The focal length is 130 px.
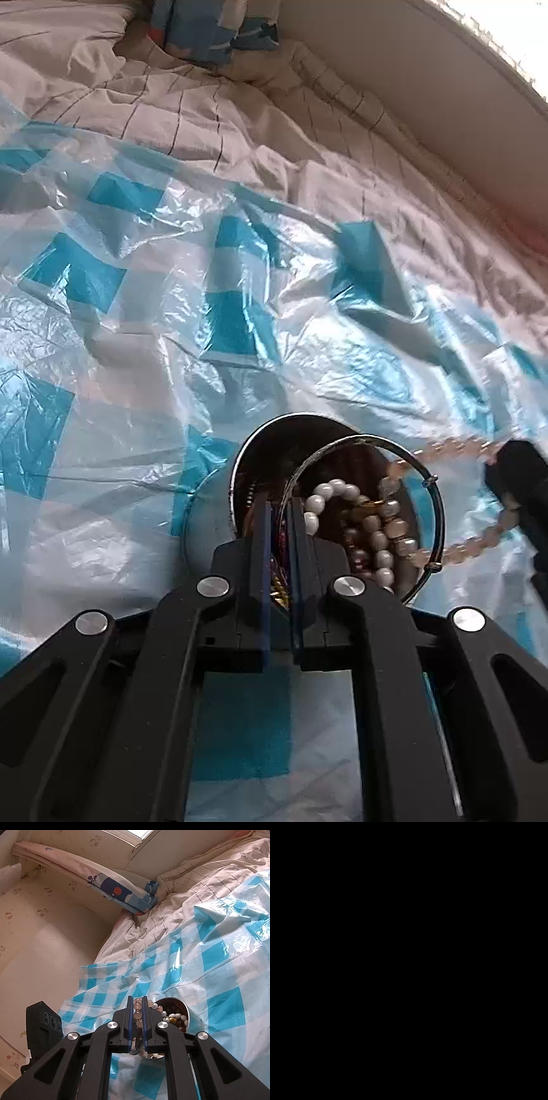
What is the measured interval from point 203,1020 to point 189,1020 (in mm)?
44

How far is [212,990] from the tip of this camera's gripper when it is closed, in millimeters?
123

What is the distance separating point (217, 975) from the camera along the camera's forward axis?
0.569 feet

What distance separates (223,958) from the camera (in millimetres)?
180

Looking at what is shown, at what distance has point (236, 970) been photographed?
0.145 meters

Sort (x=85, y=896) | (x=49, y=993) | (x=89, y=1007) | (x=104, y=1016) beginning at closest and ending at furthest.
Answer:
(x=104, y=1016) < (x=89, y=1007) < (x=49, y=993) < (x=85, y=896)

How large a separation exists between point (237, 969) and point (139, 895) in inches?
29.34

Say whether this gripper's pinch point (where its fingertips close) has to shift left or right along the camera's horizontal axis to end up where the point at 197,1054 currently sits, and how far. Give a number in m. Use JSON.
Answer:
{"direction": "right", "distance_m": 0.032}

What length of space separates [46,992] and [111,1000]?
0.551 metres

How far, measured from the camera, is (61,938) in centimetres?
90.1

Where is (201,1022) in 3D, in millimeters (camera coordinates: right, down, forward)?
(94, 80, 150)

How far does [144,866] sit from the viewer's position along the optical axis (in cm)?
71.8

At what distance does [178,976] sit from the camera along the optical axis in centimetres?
25.9

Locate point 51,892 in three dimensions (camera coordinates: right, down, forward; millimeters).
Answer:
(-893, -781, 993)

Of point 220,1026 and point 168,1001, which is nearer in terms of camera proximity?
point 220,1026

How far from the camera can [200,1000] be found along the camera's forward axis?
0.586 ft

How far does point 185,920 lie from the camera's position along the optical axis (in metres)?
0.376

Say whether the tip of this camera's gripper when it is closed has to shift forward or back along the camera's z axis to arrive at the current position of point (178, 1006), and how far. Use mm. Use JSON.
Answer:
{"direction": "forward", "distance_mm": 44}

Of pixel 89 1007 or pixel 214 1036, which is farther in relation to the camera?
pixel 89 1007

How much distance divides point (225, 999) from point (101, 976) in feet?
1.766

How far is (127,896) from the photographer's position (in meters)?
0.744

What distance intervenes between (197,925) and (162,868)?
0.681 metres

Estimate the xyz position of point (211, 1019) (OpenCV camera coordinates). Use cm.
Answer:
(10.5, 7.4, 14.3)

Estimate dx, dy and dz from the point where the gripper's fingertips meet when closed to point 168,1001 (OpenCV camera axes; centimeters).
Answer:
(4.8, 1.5, 5.7)

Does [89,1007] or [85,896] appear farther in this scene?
[85,896]

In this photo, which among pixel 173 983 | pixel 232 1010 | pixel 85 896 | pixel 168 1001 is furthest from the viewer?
pixel 85 896

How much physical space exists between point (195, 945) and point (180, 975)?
8.8cm
